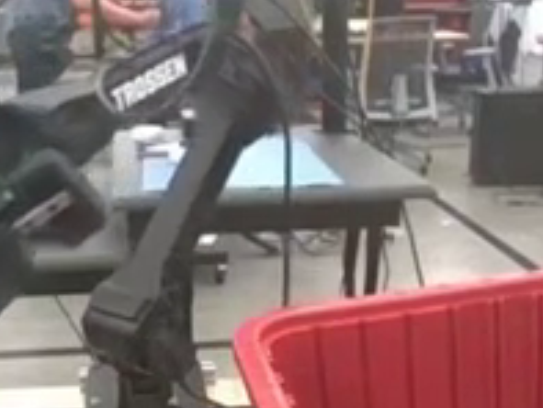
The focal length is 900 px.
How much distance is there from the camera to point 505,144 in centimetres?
538.4

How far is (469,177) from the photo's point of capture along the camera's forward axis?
17.936ft

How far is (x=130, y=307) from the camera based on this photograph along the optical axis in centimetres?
77.4

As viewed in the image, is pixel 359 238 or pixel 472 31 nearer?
pixel 359 238

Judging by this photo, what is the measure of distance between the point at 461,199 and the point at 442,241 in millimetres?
834

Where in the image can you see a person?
(56,9)

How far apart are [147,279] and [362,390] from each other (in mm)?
237

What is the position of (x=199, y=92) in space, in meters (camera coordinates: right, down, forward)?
(-0.069, -0.101, 0.836)

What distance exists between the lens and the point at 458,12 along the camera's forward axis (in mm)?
5474

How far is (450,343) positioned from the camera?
2.123ft

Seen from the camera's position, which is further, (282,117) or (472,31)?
(472,31)

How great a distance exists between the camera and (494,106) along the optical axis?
17.499 feet

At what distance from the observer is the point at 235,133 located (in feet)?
2.781

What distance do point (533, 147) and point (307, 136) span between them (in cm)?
392.2

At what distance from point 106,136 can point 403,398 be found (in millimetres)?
303

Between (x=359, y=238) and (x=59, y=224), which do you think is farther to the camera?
(x=359, y=238)

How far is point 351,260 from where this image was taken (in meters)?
1.818

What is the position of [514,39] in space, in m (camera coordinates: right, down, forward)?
(1.374, -0.928, 5.522)
